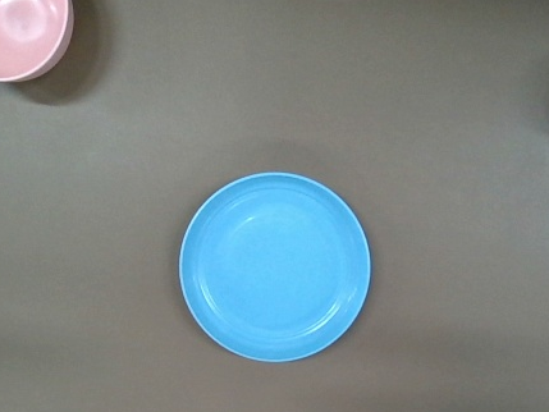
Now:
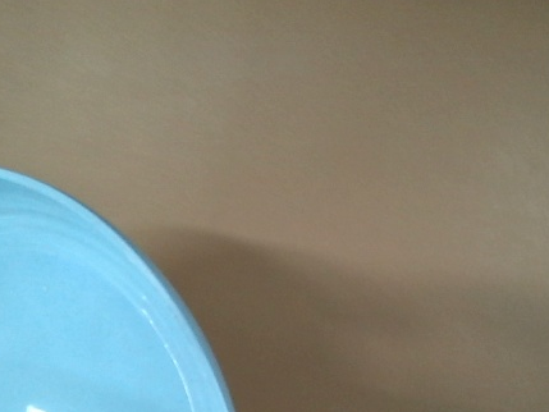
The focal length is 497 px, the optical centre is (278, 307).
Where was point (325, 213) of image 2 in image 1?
[342, 138]
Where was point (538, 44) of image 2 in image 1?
[449, 35]
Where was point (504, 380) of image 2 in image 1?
[453, 229]
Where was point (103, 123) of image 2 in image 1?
[211, 97]
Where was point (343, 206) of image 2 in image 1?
[351, 134]
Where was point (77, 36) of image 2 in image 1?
[195, 49]
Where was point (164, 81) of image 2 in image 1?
[246, 71]
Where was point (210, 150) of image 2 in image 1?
[274, 108]
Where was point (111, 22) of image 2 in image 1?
[214, 40]
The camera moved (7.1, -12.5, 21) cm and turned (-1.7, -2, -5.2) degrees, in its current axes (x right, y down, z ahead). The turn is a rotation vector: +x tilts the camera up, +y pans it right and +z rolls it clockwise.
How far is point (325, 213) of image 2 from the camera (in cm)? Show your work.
Match in image 1: (342, 138)
Lens distortion: small
With the camera's turn undone = (342, 138) rotated by (1.7, 2, 5.2) degrees = (376, 128)
Parallax in y = 128 - 213 = -85 px
Pixels from centre = 128 - 307 = -179 px
Depth = (focal length * move down - pixels from centre * move ahead) / parallax = (497 * (-12.5) - (-179) * 21) / (-85) = (-6212.5 - (-3759)) / (-85) = -2453.5 / (-85) = 28.9 cm
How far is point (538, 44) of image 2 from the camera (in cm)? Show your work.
Match in image 1: (449, 35)
Lens distortion: small
With the camera's turn undone = (449, 35) rotated by (1.7, 2, 5.2) degrees = (497, 30)
Parallax in x = 497 - 538 = -41 px
Pixels from centre = 497 - 278 = 219 px
Depth = (focal length * move right - pixels from centre * move ahead) / parallax = (497 * 7.1 - 219 * 21) / (-41) = (3528.7 - 4599) / (-41) = -1070.3 / (-41) = 26.1 cm
